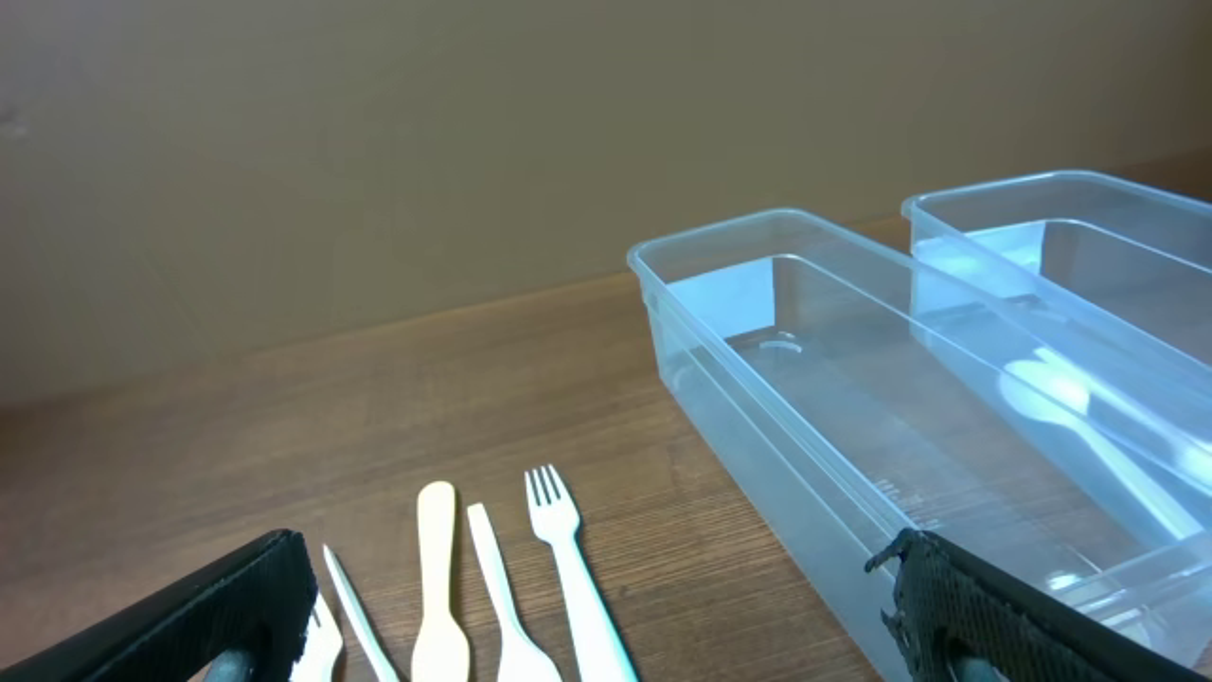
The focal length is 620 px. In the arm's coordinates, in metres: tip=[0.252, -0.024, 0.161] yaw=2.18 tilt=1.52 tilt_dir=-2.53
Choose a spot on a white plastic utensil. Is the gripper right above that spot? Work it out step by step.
White plastic utensil: at (440, 650)
Going straight down, the gripper lands: below the picture
Gap right in the picture ≈ -0.105 m
Gap up in the picture ≈ 0.112 m
Picture right, in the arm's axes = (cos(yaw), sin(yaw)) = (cos(2.18), sin(2.18)) = (-0.572, 0.820)
Picture up, in the arm's axes = (-sin(yaw), cos(yaw)) = (-0.820, -0.572)
Move = gap right × picture right + gap up × picture up = -0.105 × (-0.572, 0.820) + 0.112 × (-0.820, -0.572) = (-0.032, -0.150) m
Goal = tip + move = (0.252, -0.024) + (-0.032, -0.150) = (0.220, -0.174) m
Length of the move = √((-0.032)² + (-0.150)²) = 0.153 m
Lined up (within 0.02 m)? 0.153 ≥ 0.02, so no
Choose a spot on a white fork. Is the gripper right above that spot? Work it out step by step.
White fork: at (608, 652)
Going straight down, the gripper lands: below the picture
Gap right in the picture ≈ -0.025 m
Gap up in the picture ≈ 0.104 m
Picture right, in the arm's axes = (cos(yaw), sin(yaw)) = (cos(2.18), sin(2.18)) = (-0.572, 0.820)
Picture up, in the arm's axes = (-sin(yaw), cos(yaw)) = (-0.820, -0.572)
Move = gap right × picture right + gap up × picture up = -0.025 × (-0.572, 0.820) + 0.104 × (-0.820, -0.572) = (-0.071, -0.080) m
Goal = tip + move = (0.252, -0.024) + (-0.071, -0.080) = (0.181, -0.104) m
Length of the move = √((-0.071)² + (-0.080)²) = 0.107 m
Lined up (within 0.02 m)? 0.107 ≥ 0.02, so no
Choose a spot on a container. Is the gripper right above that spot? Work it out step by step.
Container: at (853, 389)
Going straight down, the gripper lands: below the picture
Gap right in the picture ≈ 0.140 m
Gap up in the picture ≈ 0.274 m
Picture right, in the arm's axes = (cos(yaw), sin(yaw)) = (cos(2.18), sin(2.18)) = (-0.572, 0.820)
Picture up, in the arm's axes = (-sin(yaw), cos(yaw)) = (-0.820, -0.572)
Move = gap right × picture right + gap up × picture up = 0.140 × (-0.572, 0.820) + 0.274 × (-0.820, -0.572) = (-0.305, -0.042) m
Goal = tip + move = (0.252, -0.024) + (-0.305, -0.042) = (-0.053, -0.066) m
Length of the move = √((-0.305)² + (-0.042)²) = 0.308 m
Lined up (within 0.02 m)? 0.308 ≥ 0.02, so no
